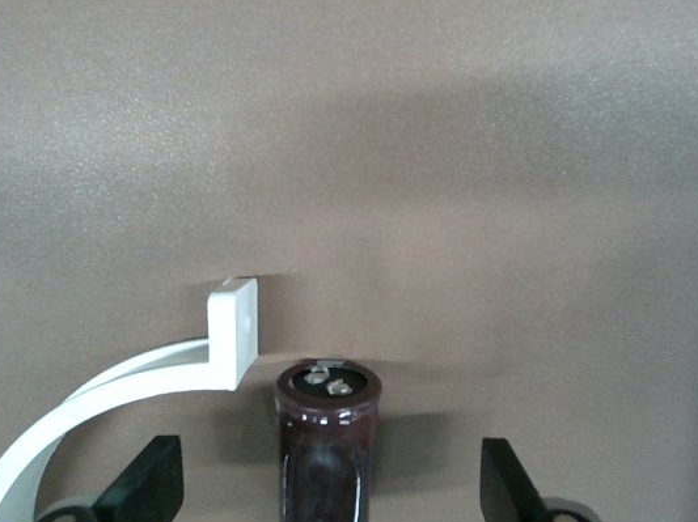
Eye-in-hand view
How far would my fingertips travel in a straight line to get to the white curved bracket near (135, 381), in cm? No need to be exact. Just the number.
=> 7
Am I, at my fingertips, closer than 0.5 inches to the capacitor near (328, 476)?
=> Nope
